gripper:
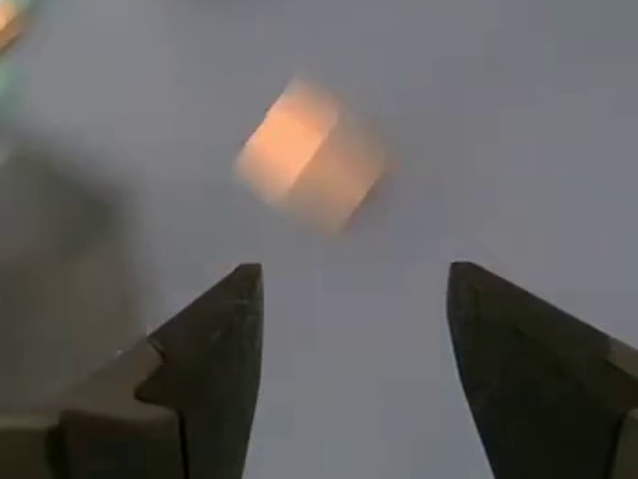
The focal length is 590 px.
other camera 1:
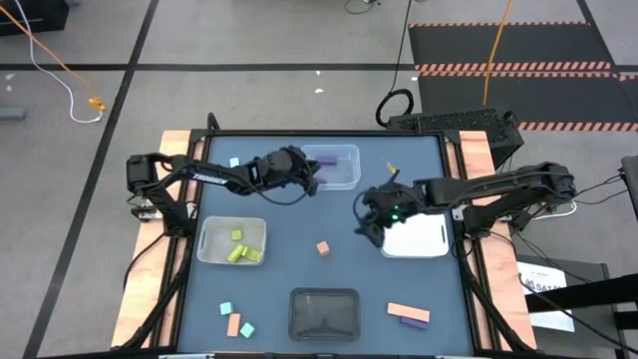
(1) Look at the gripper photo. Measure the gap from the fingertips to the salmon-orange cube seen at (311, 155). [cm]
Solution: about 12.0 cm
